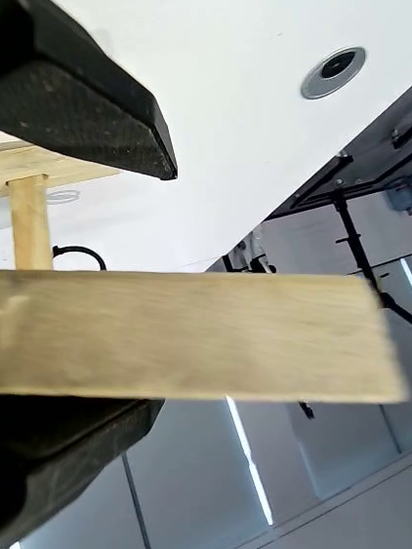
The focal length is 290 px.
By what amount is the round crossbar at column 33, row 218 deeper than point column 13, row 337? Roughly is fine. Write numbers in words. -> nineteen centimetres
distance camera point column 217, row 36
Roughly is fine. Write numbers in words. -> twenty-one centimetres
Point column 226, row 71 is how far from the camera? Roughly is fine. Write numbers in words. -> twenty-four centimetres
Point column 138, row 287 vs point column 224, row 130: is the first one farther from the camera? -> no
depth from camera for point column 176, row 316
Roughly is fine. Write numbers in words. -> six centimetres
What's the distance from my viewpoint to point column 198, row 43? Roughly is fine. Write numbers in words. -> twenty-one centimetres
